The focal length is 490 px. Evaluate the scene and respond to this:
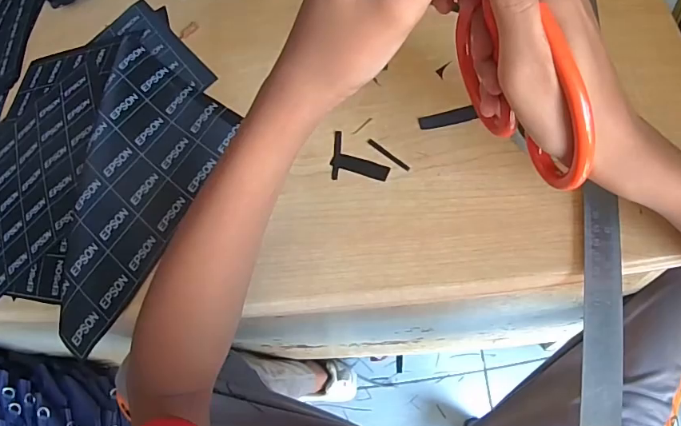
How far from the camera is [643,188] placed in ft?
0.695

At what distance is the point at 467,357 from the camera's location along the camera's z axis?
0.988 metres

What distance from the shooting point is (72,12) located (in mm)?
551

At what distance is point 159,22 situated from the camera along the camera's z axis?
19.27 inches

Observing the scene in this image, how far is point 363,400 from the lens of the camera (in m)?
1.006

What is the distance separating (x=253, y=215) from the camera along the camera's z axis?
0.911 feet

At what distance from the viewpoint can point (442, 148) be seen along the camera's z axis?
351mm

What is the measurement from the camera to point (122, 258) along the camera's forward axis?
1.245 ft

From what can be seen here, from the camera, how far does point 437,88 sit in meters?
0.372
